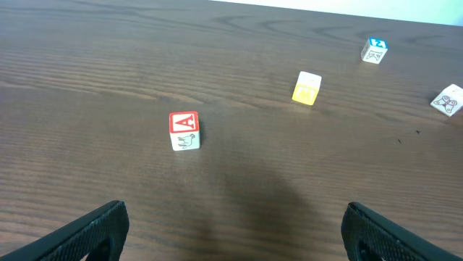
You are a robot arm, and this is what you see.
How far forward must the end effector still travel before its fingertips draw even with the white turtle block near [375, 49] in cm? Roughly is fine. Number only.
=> 35
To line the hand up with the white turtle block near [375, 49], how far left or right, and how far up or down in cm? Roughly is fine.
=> right by 24, up by 2
